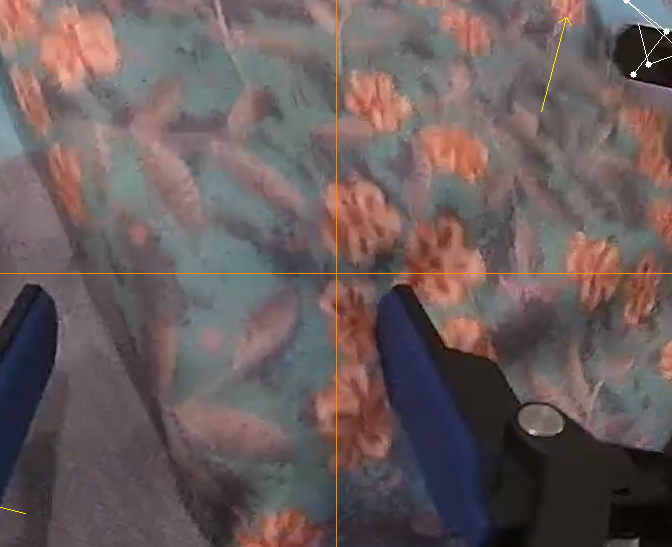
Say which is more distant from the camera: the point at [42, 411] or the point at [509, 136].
The point at [509, 136] is deeper.

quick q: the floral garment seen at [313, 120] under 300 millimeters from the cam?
Yes.

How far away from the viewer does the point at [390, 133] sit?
About 151 millimeters.

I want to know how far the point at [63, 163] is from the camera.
127 millimeters.

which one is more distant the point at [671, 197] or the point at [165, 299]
The point at [671, 197] sits farther back.

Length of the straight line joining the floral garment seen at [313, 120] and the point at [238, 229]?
~38 millimeters

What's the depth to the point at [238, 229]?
That's 121 millimeters.

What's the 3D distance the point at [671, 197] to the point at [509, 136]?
My estimate is 65 millimeters.

